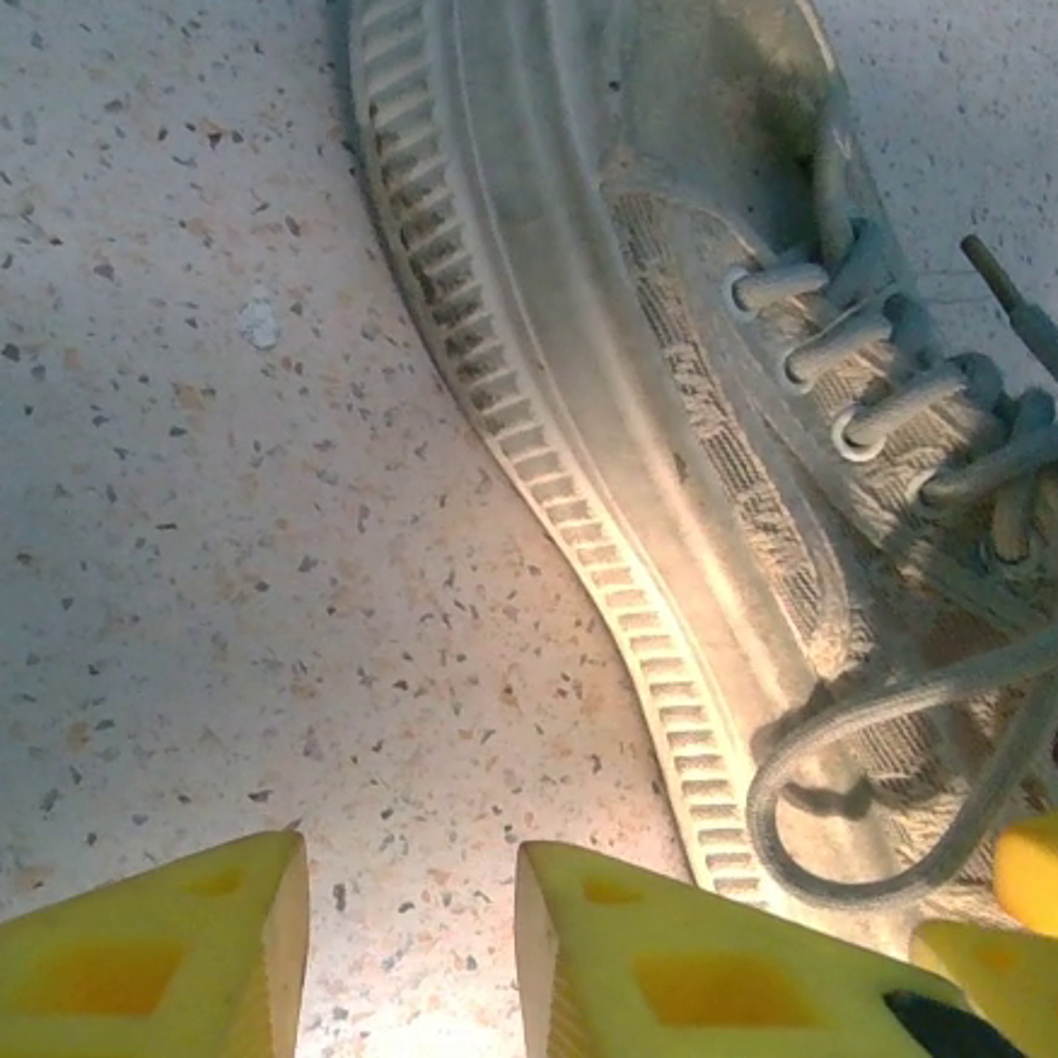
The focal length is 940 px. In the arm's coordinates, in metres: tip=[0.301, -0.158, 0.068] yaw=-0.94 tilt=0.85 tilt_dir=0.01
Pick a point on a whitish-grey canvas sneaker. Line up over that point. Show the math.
Whitish-grey canvas sneaker: pixel (863, 568)
Going straight down, the gripper lands at: (201, 832)
Error right in the image ≈ 0.088 m
Error up in the image ≈ 0.041 m
Image right, in the arm's axes = (cos(yaw), sin(yaw)) = (cos(-0.94), sin(-0.94)) = (0.590, -0.808)
Image up, in the arm's axes = (-sin(yaw), cos(yaw)) = (0.808, 0.590)
Move = error right × image right + error up × image up = 0.088 × (0.590, -0.808) + 0.041 × (0.808, 0.590) = (0.085, -0.047) m
Target = tip + move = (0.301, -0.158) + (0.085, -0.047) = (0.386, -0.205) m
Distance to move = √(0.085² + (-0.047)²) = 0.097 m
Lined up before moving (within 0.02 m)? 0.097 ≥ 0.02, so no
